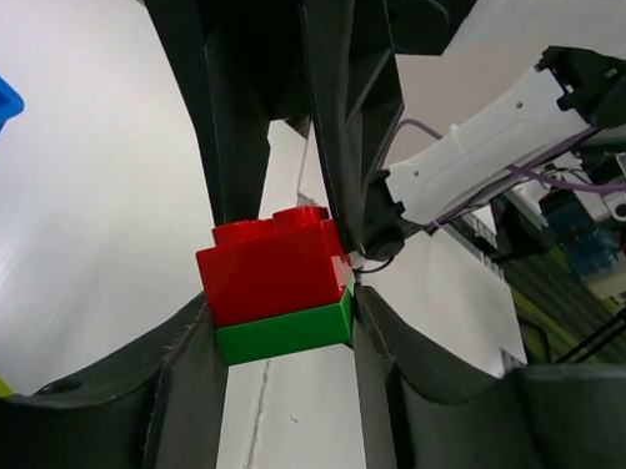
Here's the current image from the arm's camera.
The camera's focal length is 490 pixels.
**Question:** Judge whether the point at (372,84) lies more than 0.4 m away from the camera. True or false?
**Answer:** false

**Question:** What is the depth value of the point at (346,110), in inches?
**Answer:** Approximately 6.3 in.

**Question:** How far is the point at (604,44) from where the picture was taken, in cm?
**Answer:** The depth is 35.6 cm.

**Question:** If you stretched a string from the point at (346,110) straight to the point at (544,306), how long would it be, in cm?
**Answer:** 388.9 cm

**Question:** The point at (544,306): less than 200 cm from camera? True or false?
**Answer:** false

